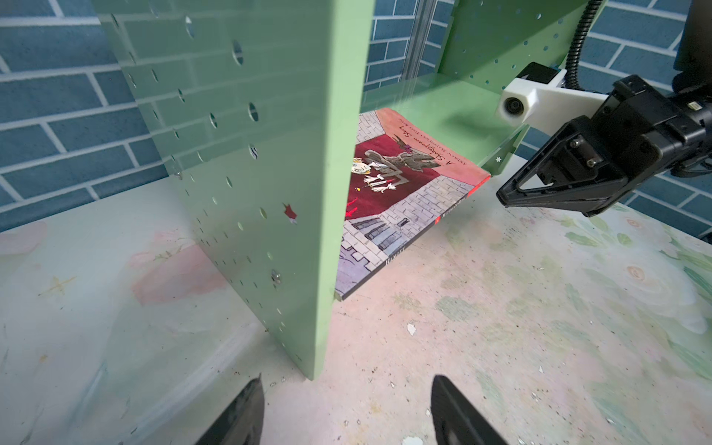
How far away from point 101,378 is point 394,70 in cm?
80.5

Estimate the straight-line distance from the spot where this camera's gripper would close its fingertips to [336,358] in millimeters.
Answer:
161

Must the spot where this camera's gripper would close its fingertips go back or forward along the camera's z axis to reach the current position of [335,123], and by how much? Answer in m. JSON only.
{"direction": "back", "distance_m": 0.029}

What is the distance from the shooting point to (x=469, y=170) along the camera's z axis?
234 mm

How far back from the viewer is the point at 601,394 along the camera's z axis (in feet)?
0.83

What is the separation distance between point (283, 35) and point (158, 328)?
0.908 feet

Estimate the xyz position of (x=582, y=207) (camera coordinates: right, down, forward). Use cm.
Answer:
(19.7, -2.8, 20.8)

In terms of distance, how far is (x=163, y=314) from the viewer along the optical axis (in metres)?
0.25

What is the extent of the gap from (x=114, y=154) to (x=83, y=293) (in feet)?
0.64

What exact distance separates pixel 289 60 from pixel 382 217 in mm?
125

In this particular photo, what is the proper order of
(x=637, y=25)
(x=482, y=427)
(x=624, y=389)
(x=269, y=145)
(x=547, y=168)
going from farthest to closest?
1. (x=637, y=25)
2. (x=624, y=389)
3. (x=547, y=168)
4. (x=269, y=145)
5. (x=482, y=427)

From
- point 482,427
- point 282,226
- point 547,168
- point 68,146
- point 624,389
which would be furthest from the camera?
point 68,146

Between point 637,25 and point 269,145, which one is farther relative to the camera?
point 637,25

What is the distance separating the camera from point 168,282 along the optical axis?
276mm

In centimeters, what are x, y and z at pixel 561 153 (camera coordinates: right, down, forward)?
(18.1, -7.0, 20.9)

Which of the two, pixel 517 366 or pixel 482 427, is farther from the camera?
pixel 517 366

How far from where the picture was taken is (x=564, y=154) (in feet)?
0.68

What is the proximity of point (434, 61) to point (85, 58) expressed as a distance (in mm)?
713

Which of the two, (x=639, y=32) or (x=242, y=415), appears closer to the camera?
(x=242, y=415)

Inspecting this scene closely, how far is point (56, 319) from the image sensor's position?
23.8 cm

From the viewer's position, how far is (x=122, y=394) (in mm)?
206

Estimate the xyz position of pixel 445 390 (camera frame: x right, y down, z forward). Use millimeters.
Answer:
(32, 45, 81)

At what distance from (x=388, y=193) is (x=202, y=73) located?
13.6cm

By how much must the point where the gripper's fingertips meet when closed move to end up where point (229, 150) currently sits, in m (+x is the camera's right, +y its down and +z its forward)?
(-0.053, -0.091, 0.020)

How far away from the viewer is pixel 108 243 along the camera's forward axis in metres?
0.30

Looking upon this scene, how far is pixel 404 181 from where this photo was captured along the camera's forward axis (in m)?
0.21

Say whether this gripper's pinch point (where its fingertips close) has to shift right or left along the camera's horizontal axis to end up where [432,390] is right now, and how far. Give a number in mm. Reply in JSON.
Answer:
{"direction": "right", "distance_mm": 32}
